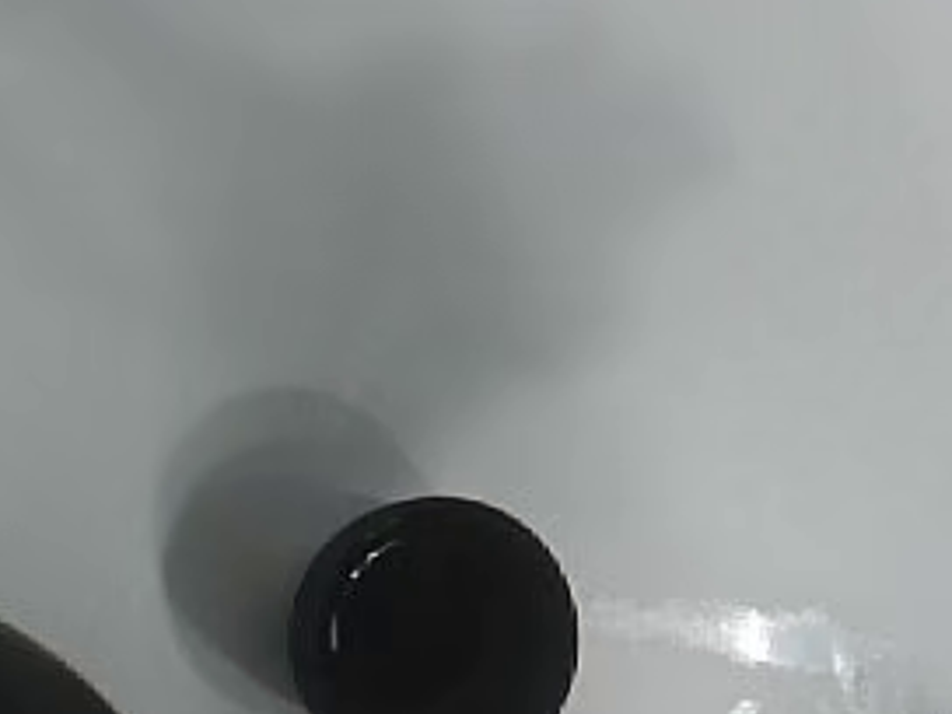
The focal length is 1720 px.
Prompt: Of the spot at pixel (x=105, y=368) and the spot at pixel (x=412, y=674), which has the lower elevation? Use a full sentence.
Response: Of the spot at pixel (x=105, y=368) and the spot at pixel (x=412, y=674), the spot at pixel (x=105, y=368) is lower.

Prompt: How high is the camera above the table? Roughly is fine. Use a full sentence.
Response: The camera is 12 in above the table.

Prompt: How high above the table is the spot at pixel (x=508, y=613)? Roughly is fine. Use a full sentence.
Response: Measured up from the table, the spot at pixel (x=508, y=613) is at 1 in.

